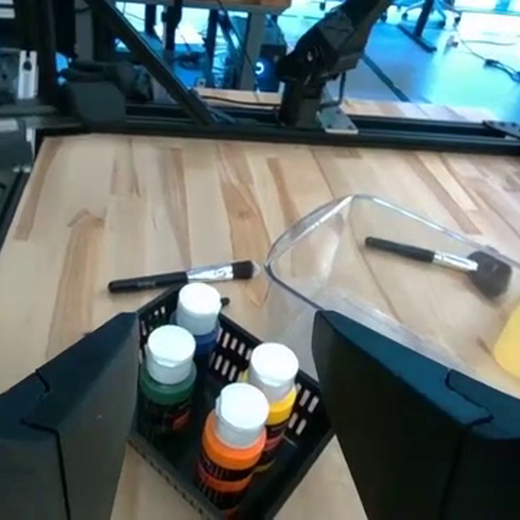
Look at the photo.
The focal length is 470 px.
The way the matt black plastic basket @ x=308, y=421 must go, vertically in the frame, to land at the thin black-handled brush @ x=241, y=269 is up.
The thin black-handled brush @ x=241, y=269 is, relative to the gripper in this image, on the right.
